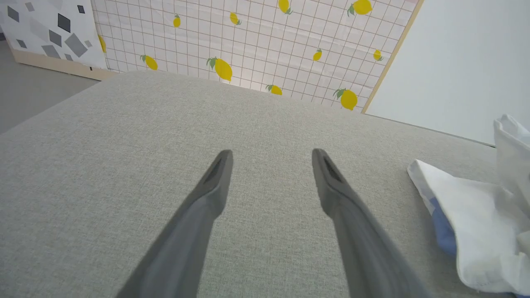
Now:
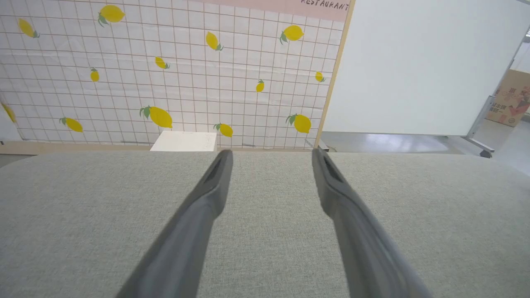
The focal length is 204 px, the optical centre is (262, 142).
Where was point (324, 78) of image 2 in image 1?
[381, 58]
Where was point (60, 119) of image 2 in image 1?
[141, 56]
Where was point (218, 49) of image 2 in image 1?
[287, 12]
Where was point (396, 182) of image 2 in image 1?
[431, 144]
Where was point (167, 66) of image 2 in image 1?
[239, 22]
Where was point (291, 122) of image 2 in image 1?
[338, 96]
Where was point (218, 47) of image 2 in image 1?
[288, 11]
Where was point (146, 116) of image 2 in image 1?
[211, 66]
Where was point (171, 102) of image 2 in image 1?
[235, 56]
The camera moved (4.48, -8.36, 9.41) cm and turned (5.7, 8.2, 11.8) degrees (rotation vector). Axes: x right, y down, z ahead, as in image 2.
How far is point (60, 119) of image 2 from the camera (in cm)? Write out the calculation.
Match in image 1: (141, 56)
Lens distortion: too large to triangulate
Estimated depth ~ 78.1 cm
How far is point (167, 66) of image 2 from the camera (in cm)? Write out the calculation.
Match in image 1: (239, 22)
Lens distortion: small
Corrected for the turn = (239, 22) rotated by (-5.7, -8.2, -11.8) degrees = (189, 54)
Disparity in x = 189 - 167 = 22 px
Pixels from centre = 189 - 262 = -73 px
Depth = (focal length * move right - pixels from centre * move ahead) / disparity = (204 * 4.48 - (-73) * 9.41) / 22 = (913.92 - (-686.93)) / 22 = 1600.85 / 22 = 72.8 cm
